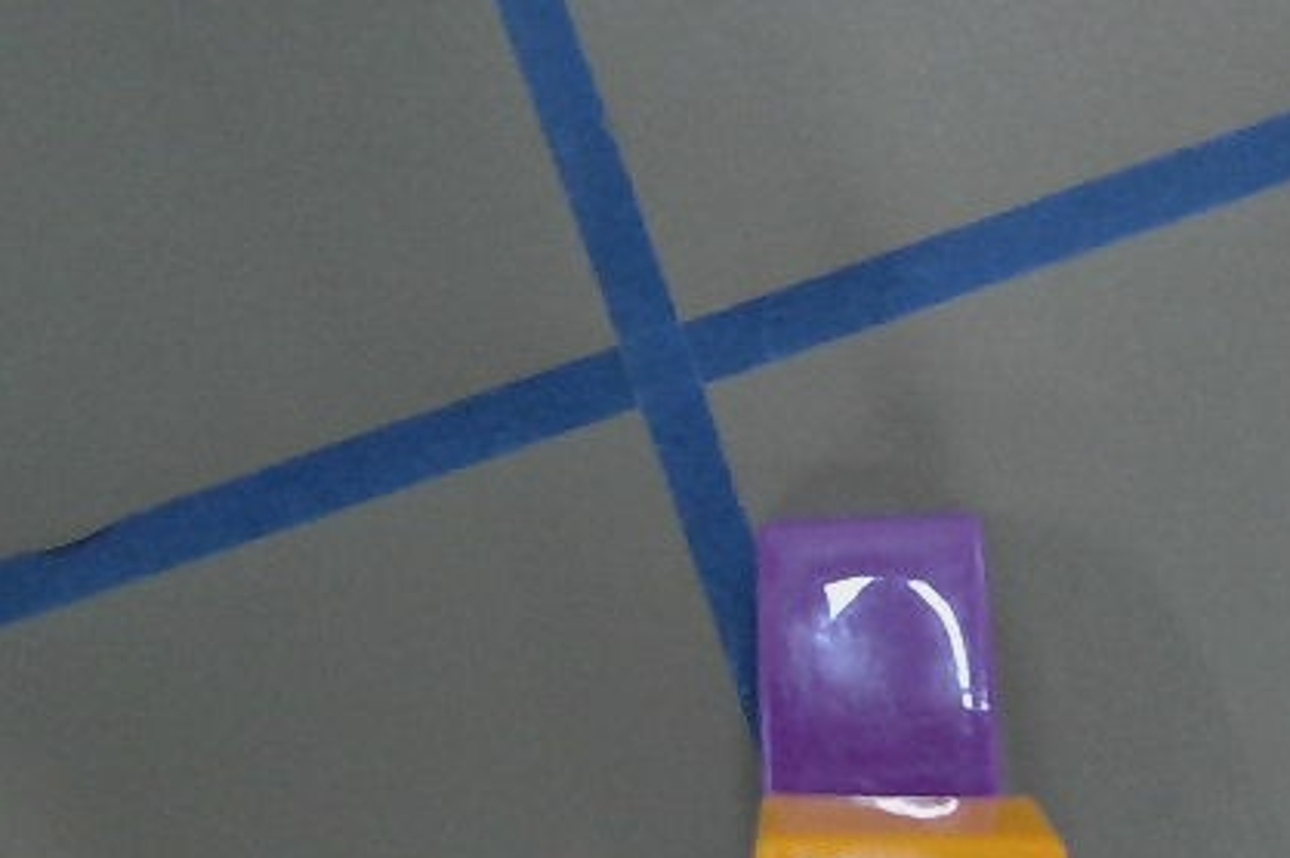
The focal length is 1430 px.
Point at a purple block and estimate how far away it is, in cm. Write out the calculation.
Location: (871, 600)
Opposite edges: (759, 662), (993, 654)
Apparent span = sqrt((993 - 759)^2 + (662 - 654)^2) = 234 px
Real span: about 3.1 cm
Distance from the camera = focal length * real span / apparent span = 1430 * 3.1 / 234 = 18.9 cm
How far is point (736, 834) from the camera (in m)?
0.22
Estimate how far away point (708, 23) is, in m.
0.22
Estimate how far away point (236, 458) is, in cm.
22.0
